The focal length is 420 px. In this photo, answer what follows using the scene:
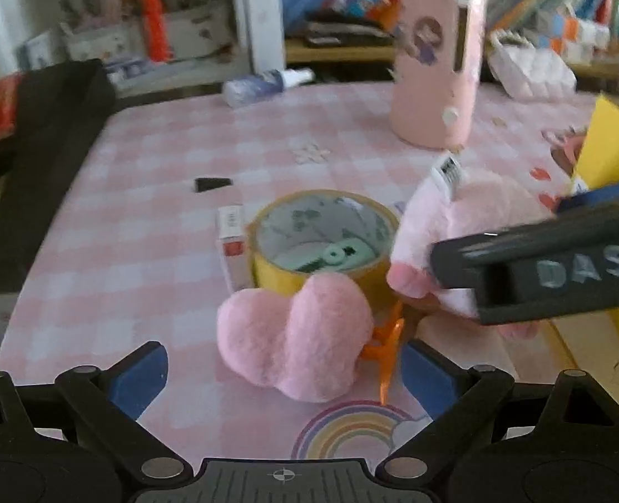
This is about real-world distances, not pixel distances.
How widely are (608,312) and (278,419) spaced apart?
0.783 feet

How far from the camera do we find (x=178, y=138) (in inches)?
16.62

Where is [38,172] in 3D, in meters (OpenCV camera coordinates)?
(-0.259, -0.076, 0.332)

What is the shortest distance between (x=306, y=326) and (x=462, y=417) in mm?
112

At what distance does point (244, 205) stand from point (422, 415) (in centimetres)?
21.4

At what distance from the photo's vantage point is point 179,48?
59.7cm

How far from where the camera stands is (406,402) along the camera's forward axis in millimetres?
208

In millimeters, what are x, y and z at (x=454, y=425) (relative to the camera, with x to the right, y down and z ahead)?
(29, 34, 73)

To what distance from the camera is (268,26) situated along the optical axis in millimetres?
466

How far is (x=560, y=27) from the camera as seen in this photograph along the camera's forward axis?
1.729 ft

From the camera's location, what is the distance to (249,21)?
1.498 feet

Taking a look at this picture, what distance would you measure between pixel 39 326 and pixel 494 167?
414 mm

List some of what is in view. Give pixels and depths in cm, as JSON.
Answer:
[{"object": "small plush", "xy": [296, 335], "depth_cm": 18.4}]

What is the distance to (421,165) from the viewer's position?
14.70 inches

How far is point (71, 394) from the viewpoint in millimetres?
78

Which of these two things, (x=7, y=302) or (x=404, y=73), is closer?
(x=7, y=302)

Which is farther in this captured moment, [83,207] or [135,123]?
[135,123]

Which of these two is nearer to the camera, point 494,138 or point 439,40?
point 439,40
